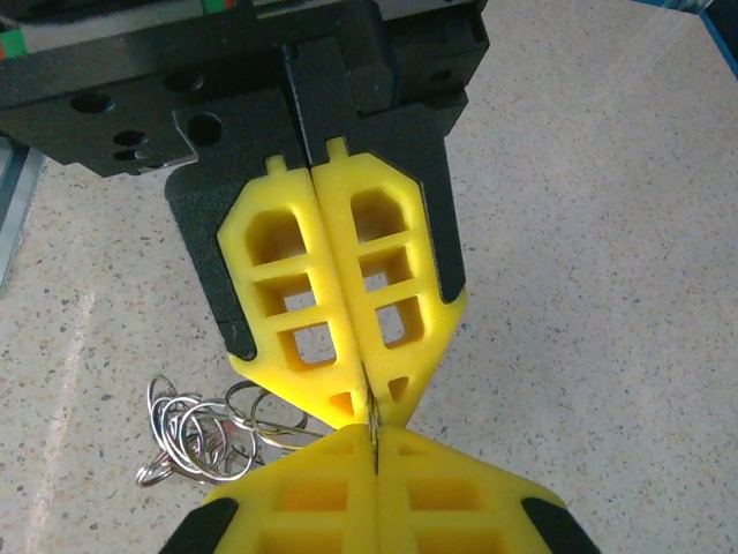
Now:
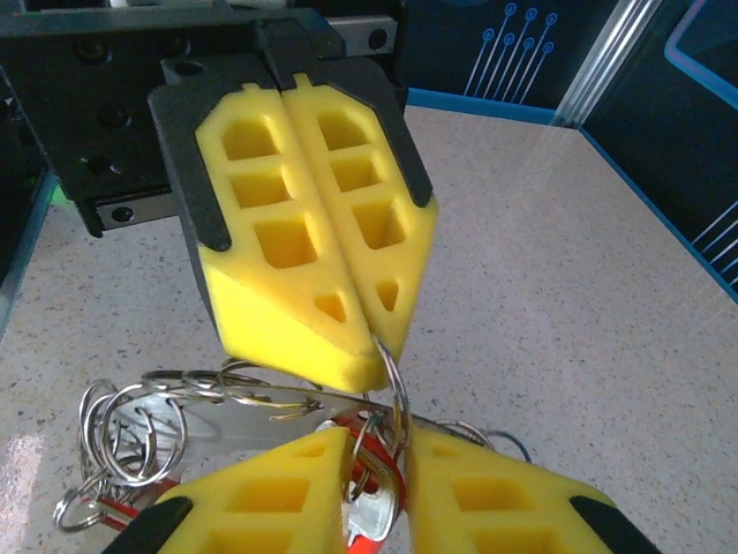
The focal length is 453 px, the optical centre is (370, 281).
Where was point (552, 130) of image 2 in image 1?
[665, 14]
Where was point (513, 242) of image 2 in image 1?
[586, 155]
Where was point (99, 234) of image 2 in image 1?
moved
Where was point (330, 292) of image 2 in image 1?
moved
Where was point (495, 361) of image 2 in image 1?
[538, 290]
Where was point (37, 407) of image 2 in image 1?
[62, 287]
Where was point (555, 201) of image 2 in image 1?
[647, 108]
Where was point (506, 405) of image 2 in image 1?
[542, 339]
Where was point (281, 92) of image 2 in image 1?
moved
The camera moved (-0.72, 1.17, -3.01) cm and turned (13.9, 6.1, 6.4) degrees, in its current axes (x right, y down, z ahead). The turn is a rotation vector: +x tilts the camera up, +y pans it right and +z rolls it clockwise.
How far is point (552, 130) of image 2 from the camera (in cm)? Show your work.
In image 1: (665, 14)
Lens distortion: small
With the camera's turn undone = (665, 14) rotated by (-13.9, -6.1, -6.4) degrees = (554, 133)
Shift in y = 133 − 130 = 3 px, too small to triangulate
Estimated depth ≈ 72.8 cm
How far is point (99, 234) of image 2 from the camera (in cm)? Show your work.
In image 1: it moved, so can't triangulate
Estimated depth ≈ 13.5 cm
